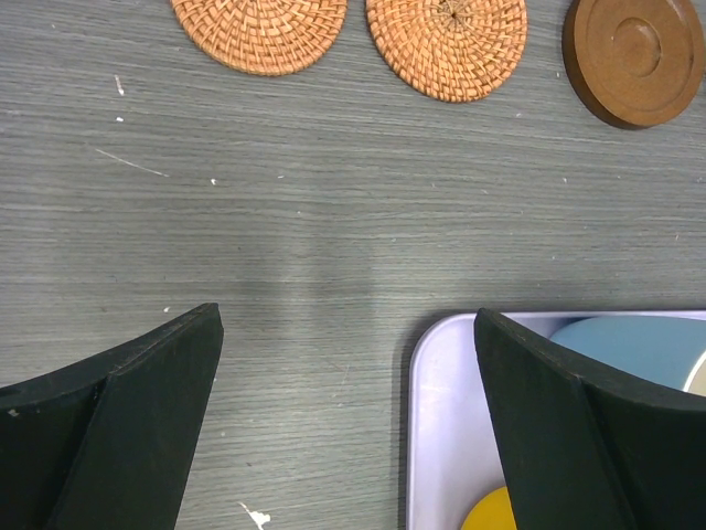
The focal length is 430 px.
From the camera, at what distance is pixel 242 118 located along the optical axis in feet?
0.78

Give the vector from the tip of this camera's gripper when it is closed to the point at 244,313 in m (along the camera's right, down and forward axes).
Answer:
(-0.058, 0.008, 0.088)

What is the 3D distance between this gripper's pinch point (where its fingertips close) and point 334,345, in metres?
0.10

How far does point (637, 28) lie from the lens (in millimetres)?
295

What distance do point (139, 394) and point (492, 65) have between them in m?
0.27

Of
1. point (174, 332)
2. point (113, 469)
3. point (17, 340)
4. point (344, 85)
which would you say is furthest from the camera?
point (344, 85)

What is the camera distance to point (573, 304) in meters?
0.29

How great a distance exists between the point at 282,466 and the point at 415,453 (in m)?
0.08

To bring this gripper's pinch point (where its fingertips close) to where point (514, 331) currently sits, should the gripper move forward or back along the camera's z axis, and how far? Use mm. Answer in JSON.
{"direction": "back", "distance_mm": 33}

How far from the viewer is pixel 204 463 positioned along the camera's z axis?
0.23 meters

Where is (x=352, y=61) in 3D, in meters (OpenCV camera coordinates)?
(0.000, -0.120, 0.252)

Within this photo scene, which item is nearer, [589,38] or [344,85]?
[344,85]

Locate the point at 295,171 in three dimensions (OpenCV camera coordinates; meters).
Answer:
(-0.033, -0.054, 0.244)

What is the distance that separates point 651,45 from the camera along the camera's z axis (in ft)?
0.97

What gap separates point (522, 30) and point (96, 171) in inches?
10.48

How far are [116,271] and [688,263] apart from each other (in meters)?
0.38

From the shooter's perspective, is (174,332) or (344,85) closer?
(174,332)

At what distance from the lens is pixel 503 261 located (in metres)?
0.28

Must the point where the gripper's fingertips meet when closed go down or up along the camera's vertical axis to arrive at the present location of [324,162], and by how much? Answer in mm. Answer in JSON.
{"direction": "up", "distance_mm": 76}

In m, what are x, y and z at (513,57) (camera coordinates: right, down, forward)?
(0.102, -0.132, 0.272)

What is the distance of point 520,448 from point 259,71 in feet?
0.72

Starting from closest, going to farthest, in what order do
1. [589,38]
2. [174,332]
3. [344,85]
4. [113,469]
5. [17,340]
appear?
[113,469]
[174,332]
[17,340]
[344,85]
[589,38]

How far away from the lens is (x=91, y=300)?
0.718 feet

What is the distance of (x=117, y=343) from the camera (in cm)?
22.2

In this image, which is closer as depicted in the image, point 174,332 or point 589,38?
point 174,332

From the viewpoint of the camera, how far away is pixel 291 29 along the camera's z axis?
0.782ft

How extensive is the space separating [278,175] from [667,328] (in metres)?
0.21
